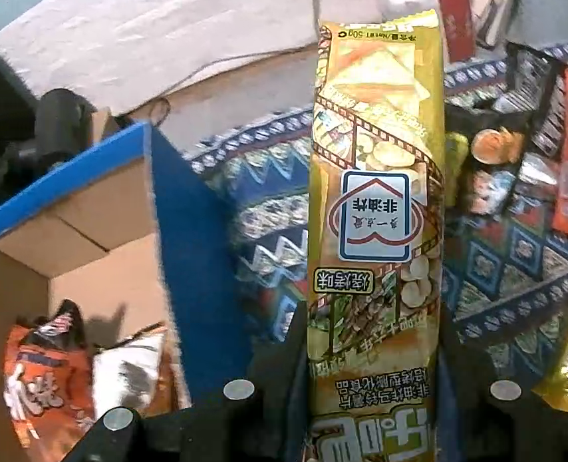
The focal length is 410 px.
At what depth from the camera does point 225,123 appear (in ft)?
2.94

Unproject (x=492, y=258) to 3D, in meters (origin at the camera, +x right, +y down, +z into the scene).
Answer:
(0.150, 0.022, 0.268)

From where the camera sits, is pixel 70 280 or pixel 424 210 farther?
pixel 70 280

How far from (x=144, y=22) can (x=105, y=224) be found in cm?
63.6

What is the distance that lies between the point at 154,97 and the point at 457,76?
81.5 centimetres

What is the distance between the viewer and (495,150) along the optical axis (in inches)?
9.15

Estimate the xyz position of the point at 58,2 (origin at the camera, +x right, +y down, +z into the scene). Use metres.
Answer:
(-0.499, -0.449, 0.658)

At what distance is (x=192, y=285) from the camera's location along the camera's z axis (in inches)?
8.58

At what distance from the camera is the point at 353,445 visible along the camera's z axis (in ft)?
0.29

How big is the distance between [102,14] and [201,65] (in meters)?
0.28

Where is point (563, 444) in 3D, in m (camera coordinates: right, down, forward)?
(0.051, 0.044, 0.058)

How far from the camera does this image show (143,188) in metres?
0.29

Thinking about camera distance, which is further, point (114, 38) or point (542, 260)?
point (114, 38)

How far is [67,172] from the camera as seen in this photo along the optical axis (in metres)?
0.26

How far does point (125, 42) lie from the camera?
0.79 meters

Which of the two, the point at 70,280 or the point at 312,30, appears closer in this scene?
the point at 70,280

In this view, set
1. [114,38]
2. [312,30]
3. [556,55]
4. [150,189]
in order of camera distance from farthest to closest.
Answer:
[312,30] → [114,38] → [556,55] → [150,189]

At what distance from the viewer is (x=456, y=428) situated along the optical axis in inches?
2.77

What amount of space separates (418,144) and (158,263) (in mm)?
136

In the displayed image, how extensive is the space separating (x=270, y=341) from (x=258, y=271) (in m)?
0.05

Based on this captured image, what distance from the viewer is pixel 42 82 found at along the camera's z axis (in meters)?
0.81

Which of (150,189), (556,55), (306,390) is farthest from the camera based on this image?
(556,55)

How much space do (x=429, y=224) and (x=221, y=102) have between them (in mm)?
899
